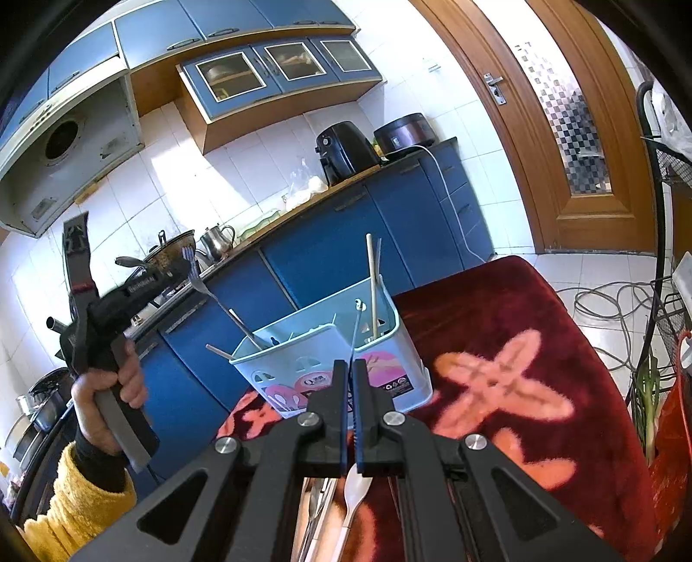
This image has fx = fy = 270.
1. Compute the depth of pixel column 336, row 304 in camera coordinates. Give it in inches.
Approximately 11.5 inches.
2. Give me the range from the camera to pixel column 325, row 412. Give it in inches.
Approximately 3.3 inches.
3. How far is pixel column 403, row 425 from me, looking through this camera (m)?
Approximately 0.076 metres.
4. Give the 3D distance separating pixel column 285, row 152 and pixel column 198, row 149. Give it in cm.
Approximately 46.9 centimetres.
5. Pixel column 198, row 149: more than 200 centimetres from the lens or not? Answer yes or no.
No.
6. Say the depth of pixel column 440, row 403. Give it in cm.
Approximately 25.5 centimetres.
